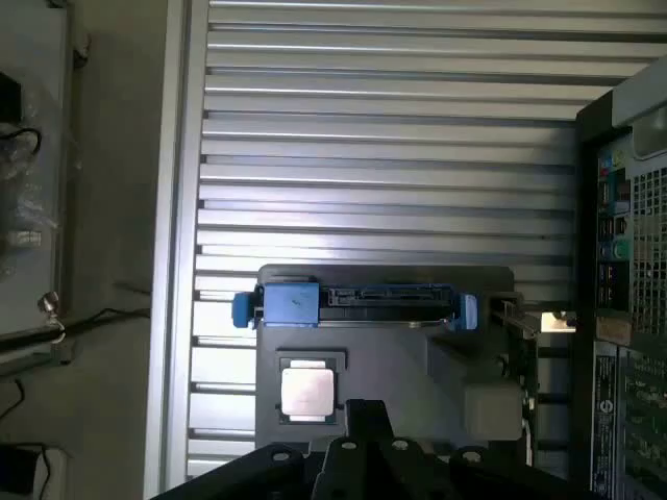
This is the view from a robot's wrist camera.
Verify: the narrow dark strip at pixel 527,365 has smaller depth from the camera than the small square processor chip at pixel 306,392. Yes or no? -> yes
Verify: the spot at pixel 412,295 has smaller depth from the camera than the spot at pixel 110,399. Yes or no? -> yes
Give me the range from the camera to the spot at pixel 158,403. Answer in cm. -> 34.9 centimeters
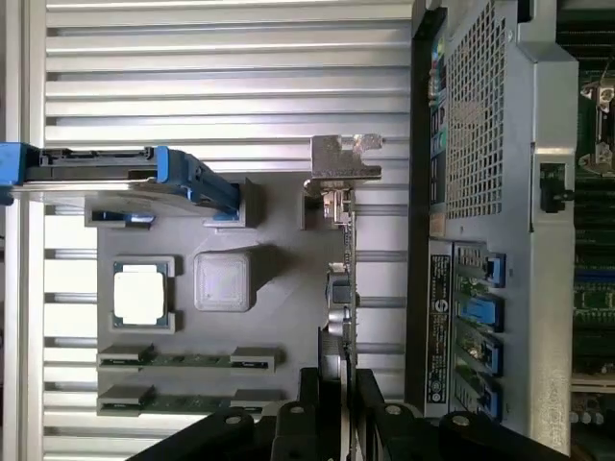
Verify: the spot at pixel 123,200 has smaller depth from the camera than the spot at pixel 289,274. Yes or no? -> yes
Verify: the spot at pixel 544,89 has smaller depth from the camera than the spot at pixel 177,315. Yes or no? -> yes
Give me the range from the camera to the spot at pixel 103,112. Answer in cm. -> 33.1 centimeters
